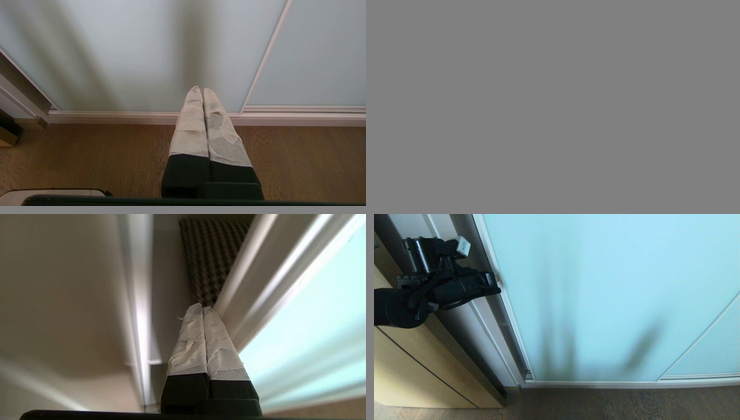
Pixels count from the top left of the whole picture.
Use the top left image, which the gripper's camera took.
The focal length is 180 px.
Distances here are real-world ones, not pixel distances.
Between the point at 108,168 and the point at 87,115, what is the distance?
265 millimetres

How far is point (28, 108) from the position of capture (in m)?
0.781

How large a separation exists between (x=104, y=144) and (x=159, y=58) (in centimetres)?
49.7

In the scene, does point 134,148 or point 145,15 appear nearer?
point 145,15

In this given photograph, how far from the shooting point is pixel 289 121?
902 millimetres

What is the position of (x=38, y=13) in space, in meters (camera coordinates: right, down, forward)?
(-0.380, -0.234, 0.472)

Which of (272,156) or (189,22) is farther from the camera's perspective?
(272,156)

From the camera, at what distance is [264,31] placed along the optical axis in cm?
52.2

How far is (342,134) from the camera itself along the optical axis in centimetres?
93.1

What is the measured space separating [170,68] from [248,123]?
50.1 cm

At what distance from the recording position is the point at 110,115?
2.790 ft

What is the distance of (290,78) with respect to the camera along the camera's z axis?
2.248 feet

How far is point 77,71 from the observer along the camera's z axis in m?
0.643

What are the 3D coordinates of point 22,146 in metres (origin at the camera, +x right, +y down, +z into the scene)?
(-0.728, 0.193, 0.813)

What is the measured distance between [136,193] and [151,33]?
595 mm

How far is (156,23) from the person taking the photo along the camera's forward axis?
500 mm

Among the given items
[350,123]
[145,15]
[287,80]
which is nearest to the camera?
[145,15]
